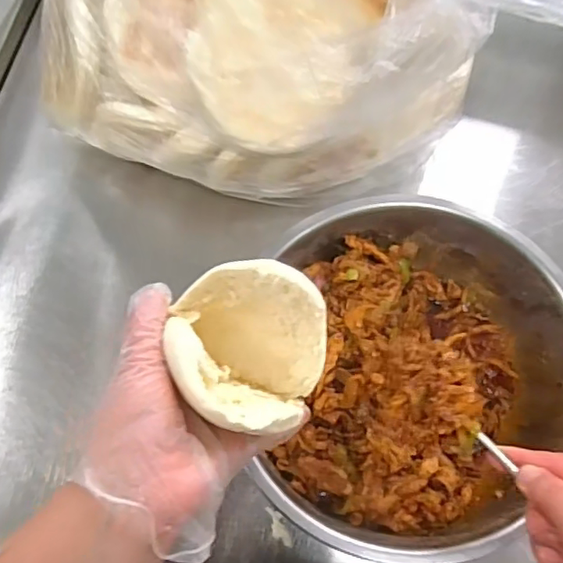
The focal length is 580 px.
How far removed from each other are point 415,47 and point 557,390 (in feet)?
0.920

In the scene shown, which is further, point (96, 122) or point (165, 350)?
point (96, 122)

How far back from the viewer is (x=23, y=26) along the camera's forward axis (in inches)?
25.50

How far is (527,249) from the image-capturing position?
480mm

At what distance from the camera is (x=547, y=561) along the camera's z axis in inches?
12.39

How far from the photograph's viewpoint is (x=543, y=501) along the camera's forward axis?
32.2 centimetres

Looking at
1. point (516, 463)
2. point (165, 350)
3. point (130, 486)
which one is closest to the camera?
point (130, 486)

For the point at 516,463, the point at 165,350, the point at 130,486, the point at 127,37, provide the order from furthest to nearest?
the point at 127,37, the point at 516,463, the point at 165,350, the point at 130,486

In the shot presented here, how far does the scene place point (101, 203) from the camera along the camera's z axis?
61.8 cm

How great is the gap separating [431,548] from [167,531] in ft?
0.745

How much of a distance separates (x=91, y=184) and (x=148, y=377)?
0.374 m

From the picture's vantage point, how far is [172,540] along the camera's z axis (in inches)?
10.13

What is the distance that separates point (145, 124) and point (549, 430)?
41.3 cm

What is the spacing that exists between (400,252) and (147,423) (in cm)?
32.4

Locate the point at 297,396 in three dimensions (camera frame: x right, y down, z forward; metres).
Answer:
(0.010, 0.075, 0.356)

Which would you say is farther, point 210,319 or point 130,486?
point 210,319

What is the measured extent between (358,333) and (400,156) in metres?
0.193

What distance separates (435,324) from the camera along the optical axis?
0.534m

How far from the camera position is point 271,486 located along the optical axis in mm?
401

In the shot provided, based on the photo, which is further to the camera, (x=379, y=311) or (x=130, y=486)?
(x=379, y=311)

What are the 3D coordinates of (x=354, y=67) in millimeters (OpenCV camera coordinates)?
(46, -132, 400)

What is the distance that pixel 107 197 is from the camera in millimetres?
617

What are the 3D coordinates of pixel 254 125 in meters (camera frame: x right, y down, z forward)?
(-0.021, -0.110, 0.450)
